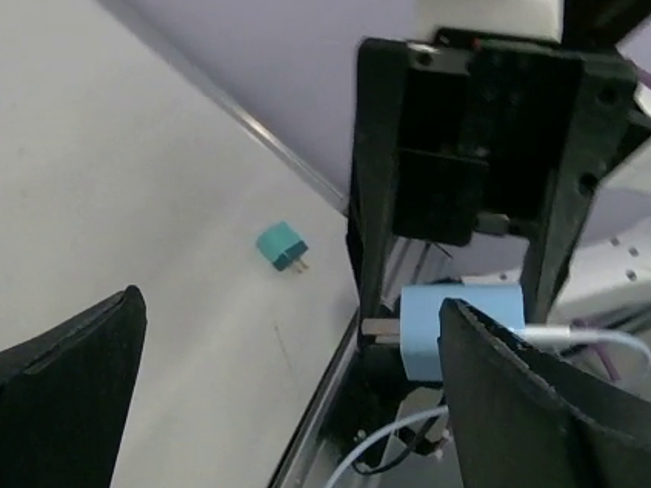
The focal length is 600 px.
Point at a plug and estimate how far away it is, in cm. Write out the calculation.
Position in the image: (280, 244)
Endpoints: (266, 230), (306, 270)
Apparent size = sqrt((306 - 266)^2 + (270 - 230)^2) = 57 px
True size ≈ 6.8 cm
Distance from the camera = focal length * true size / apparent size = 600 * 6.8 / 57 = 71.6 cm
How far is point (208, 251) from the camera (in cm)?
63.9
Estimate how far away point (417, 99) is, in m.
0.258
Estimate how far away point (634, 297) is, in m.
0.504
